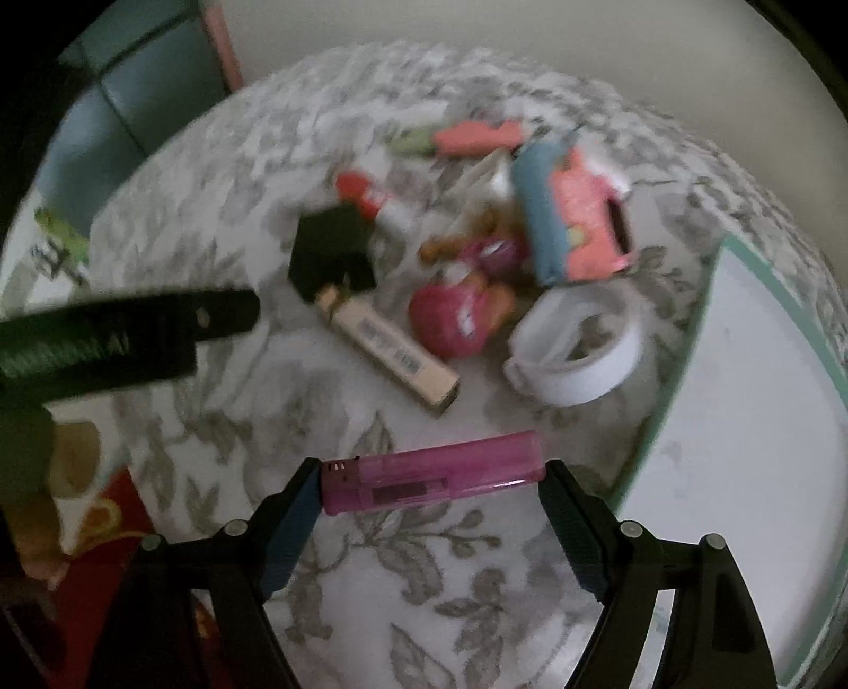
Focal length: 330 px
1. The pink lighter near (432, 472) width? Round it.
2 cm
